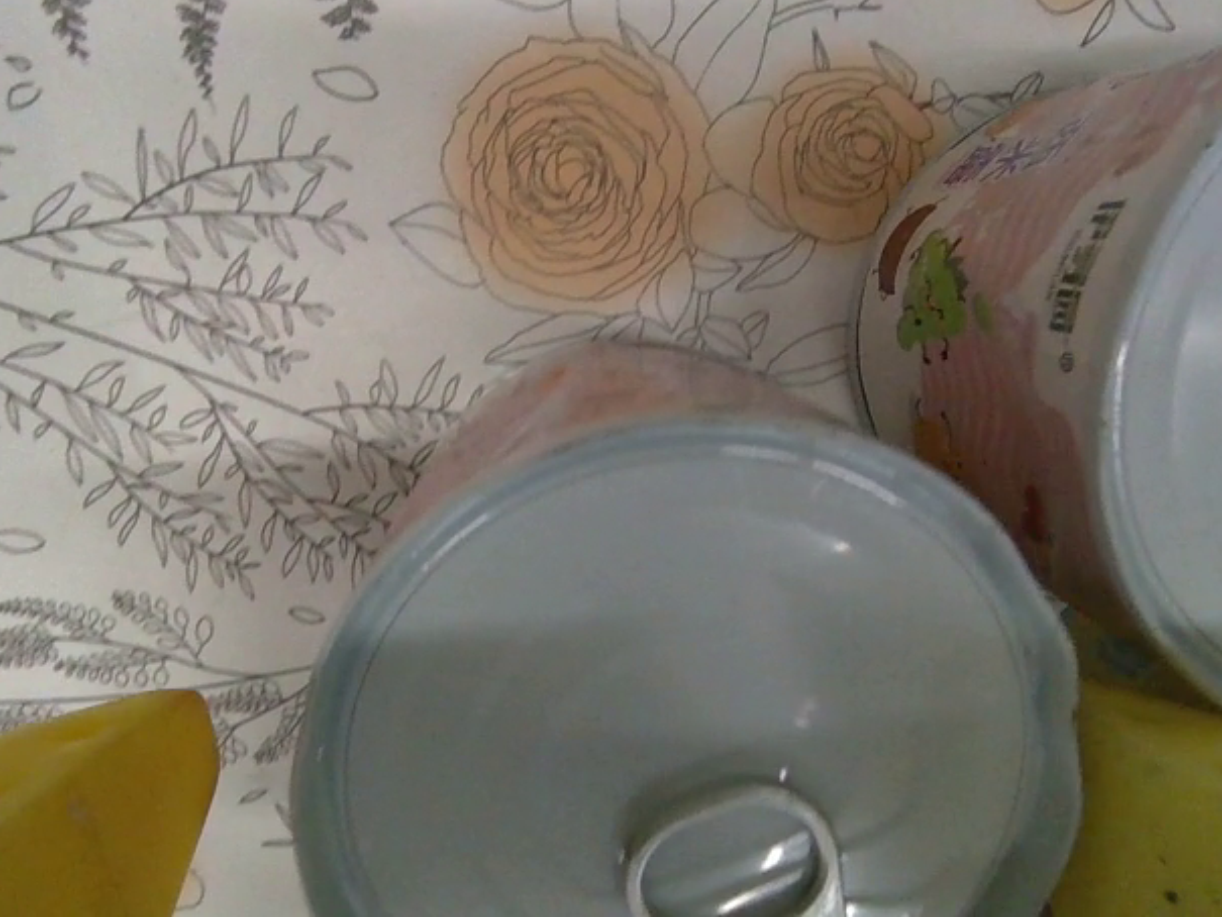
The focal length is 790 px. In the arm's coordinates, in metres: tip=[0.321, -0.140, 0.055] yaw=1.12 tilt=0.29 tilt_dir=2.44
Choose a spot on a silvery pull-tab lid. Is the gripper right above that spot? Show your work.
Silvery pull-tab lid: pixel (742, 851)
Spot straight below the gripper: (605, 721)
Offset right in the picture ≈ 0.012 m
Offset up in the picture ≈ -0.003 m
Picture right, in the arm's axes = (cos(yaw), sin(yaw)) = (cos(1.12), sin(1.12)) = (0.436, 0.900)
Picture up, in the arm's axes = (-sin(yaw), cos(yaw)) = (-0.900, 0.436)
Move = offset right · picture right + offset up · picture up = 0.012 · (0.436, 0.900) + (-0.003) · (-0.900, 0.436) = (0.008, 0.009) m
Target = tip + move = (0.321, -0.140) + (0.008, 0.009) = (0.329, -0.131) m
Distance to move = √(0.008² + 0.009²) = 0.012 m
Lined up (within 0.02 m)? 0.012 < 0.02, so yes
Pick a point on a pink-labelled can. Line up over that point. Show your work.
Pink-labelled can: pixel (1043, 310)
Spot straight below the gripper: (605, 721)
Offset right in the picture ≈ 0.043 m
Offset up in the picture ≈ 0.047 m
Picture right, in the arm's axes = (cos(yaw), sin(yaw)) = (cos(1.12), sin(1.12)) = (0.436, 0.900)
Picture up, in the arm's axes = (-sin(yaw), cos(yaw)) = (-0.900, 0.436)
Move = offset right · picture right + offset up · picture up = 0.043 · (0.436, 0.900) + 0.047 · (-0.900, 0.436) = (-0.024, 0.059) m
Target = tip + move = (0.321, -0.140) + (-0.024, 0.059) = (0.297, -0.081) m
Distance to move = √((-0.024)² + 0.059²) = 0.064 m
Already lined up (within 0.02 m)? 0.064 ≥ 0.02, so no
